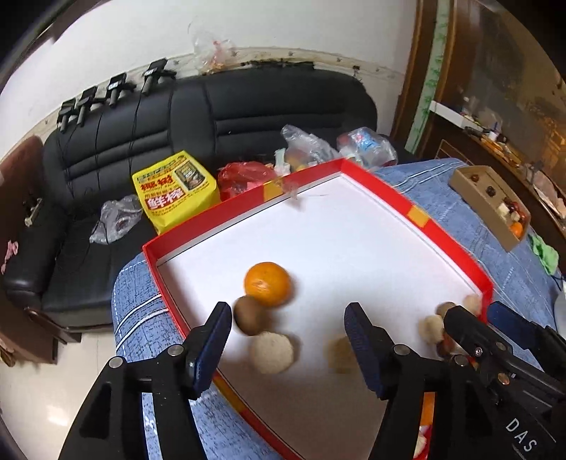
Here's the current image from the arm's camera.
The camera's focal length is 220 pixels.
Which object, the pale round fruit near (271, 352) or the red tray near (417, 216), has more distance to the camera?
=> red tray
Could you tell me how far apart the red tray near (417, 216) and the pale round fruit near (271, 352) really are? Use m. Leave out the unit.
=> 0.224
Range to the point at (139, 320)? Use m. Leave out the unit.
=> 0.137
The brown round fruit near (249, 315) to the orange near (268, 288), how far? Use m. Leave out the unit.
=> 0.022
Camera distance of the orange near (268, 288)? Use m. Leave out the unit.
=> 0.140
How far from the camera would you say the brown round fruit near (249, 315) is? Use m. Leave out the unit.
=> 0.127
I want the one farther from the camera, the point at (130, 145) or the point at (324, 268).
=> point at (130, 145)
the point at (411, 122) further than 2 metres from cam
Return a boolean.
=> False
